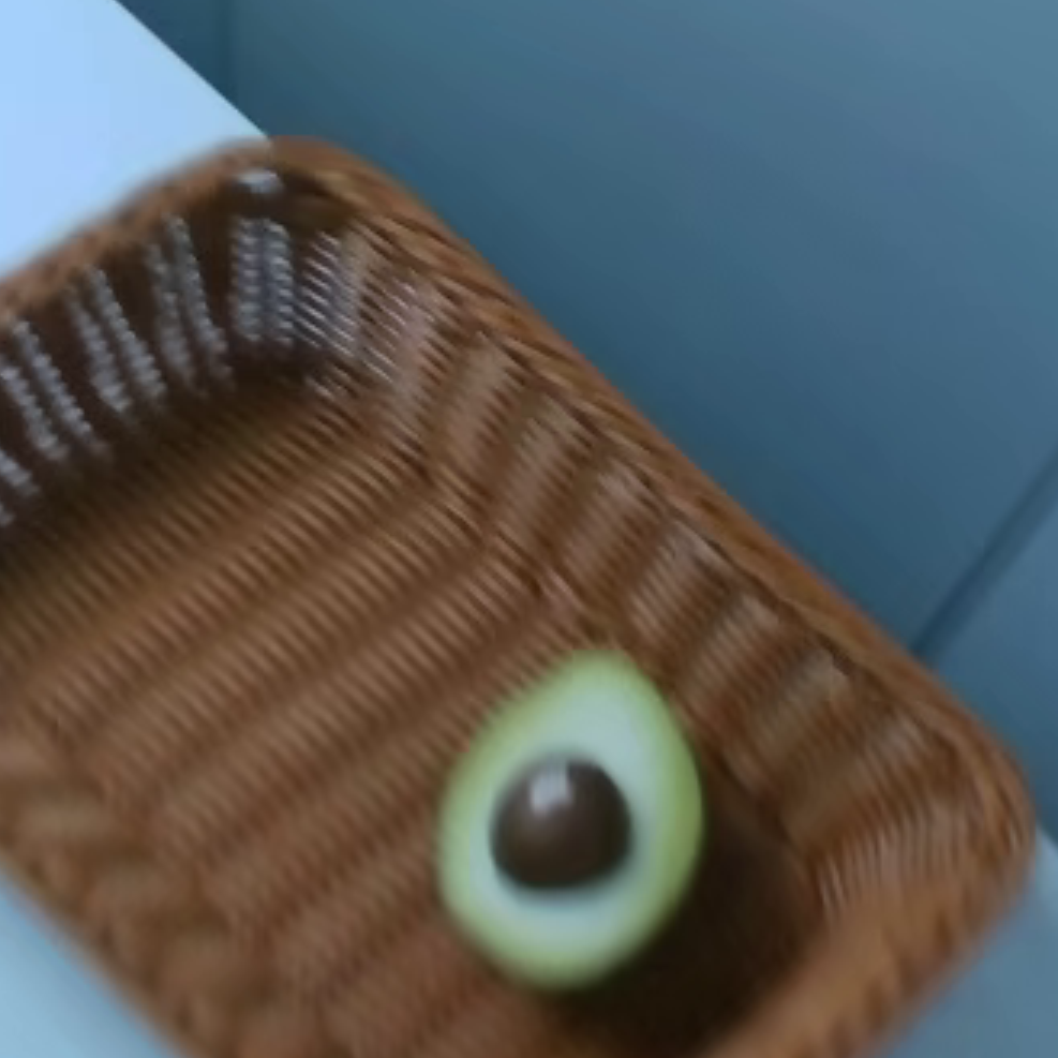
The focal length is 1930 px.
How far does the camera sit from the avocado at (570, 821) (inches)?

18.0 in

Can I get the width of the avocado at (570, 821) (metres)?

0.073 m

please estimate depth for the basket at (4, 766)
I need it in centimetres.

45.2 cm

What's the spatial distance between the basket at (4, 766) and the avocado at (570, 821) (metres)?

0.131 m

